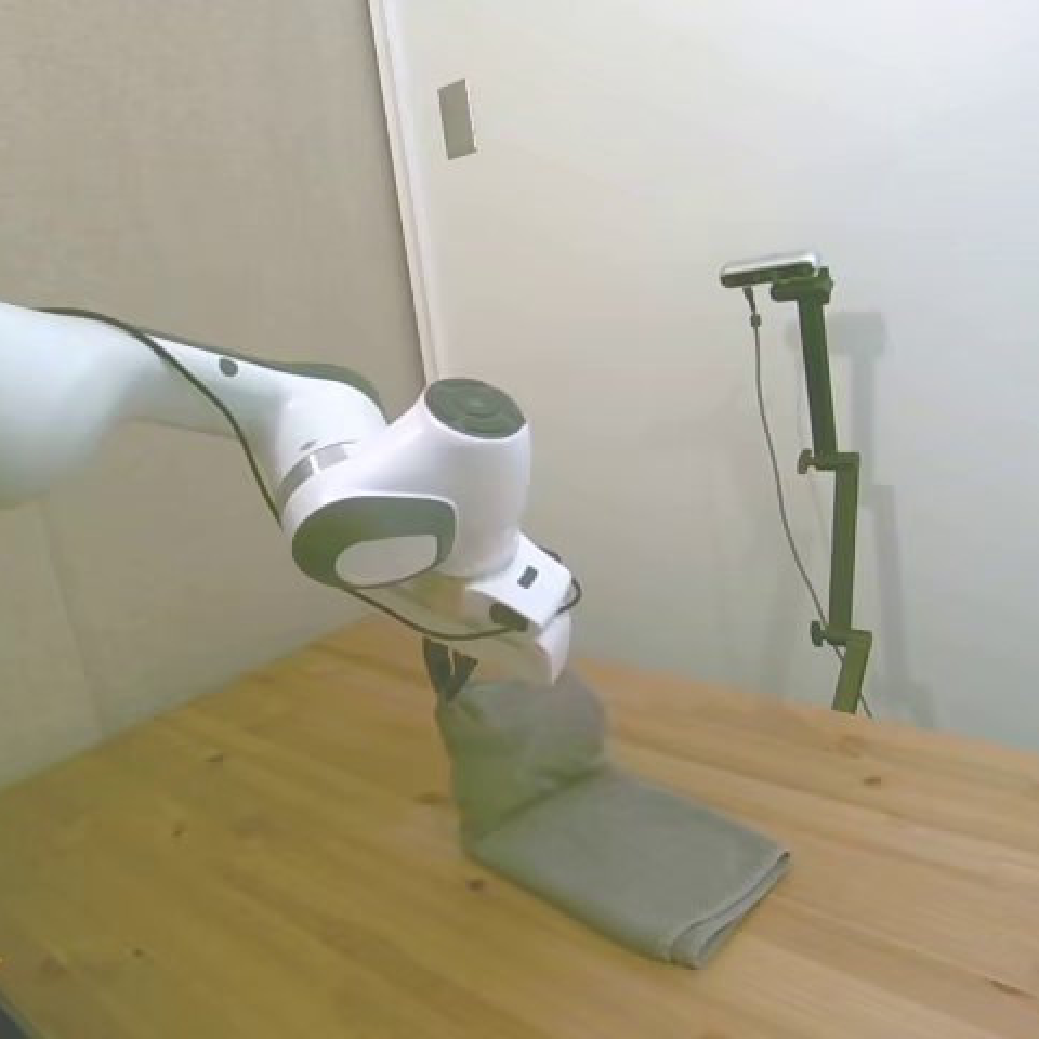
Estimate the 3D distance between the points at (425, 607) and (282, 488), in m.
0.186
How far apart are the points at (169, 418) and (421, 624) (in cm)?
27.9
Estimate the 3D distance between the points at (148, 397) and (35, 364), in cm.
12.0
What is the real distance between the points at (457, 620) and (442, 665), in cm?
8.4
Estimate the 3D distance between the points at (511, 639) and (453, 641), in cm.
6.1
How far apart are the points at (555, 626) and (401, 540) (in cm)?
17.8
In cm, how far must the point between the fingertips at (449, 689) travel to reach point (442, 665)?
5.1
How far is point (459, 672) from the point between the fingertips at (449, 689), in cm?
5.4
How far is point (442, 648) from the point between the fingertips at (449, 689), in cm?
7.6
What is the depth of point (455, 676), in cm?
78.1
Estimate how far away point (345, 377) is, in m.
0.642
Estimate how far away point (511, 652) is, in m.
0.709
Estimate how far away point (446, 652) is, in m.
0.768
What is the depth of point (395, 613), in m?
0.746
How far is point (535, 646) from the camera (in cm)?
68.3
